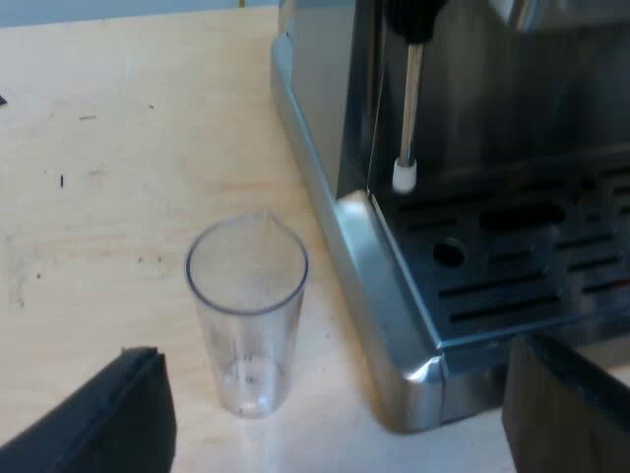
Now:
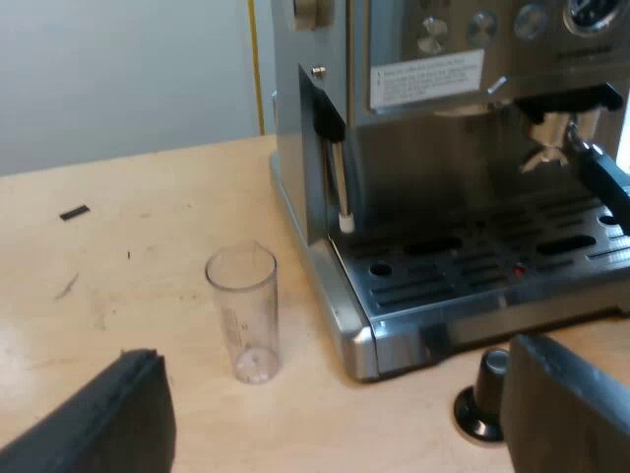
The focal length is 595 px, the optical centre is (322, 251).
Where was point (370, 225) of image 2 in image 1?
[429, 175]
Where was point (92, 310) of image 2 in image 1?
[4, 271]
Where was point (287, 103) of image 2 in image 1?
out of view
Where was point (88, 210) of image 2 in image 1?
[4, 103]
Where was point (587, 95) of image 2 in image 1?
out of view
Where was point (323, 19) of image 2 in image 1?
out of view
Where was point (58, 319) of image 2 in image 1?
out of view
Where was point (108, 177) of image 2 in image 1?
[35, 53]
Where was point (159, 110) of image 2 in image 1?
out of view
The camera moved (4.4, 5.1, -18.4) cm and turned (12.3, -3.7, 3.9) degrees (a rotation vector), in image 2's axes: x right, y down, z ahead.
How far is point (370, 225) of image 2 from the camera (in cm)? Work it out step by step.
In image 1: (429, 175)
Lens distortion: small
Corrected for the turn = (429, 175) rotated by (-12.3, 3.7, -3.9) degrees = (467, 295)
Shift in x = 467 − 370 = 97 px
Pixels from centre = 467 − 322 = 145 px
Depth = (focal length × move right − pixels from centre × move ahead) ÷ shift = (595 × 4.4 − 145 × (-18.4)) ÷ 97 = (2618 − (-2668)) ÷ 97 = 5286 ÷ 97 = 54.5 cm
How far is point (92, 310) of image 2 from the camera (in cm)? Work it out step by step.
In image 1: (4, 271)
Lens distortion: small
Corrected for the turn = (4, 271) rotated by (-12.3, 3.7, -3.9) degrees = (48, 420)
Shift in y = 420 − 310 = 110 px
Pixels from centre = 420 − 251 = 169 px
Depth = (focal length × move down − pixels from centre × move ahead) ÷ shift = (595 × 5.1 − 169 × (-18.4)) ÷ 110 = (3034.5 − (-3109.6)) ÷ 110 = 6144.1 ÷ 110 = 55.9 cm
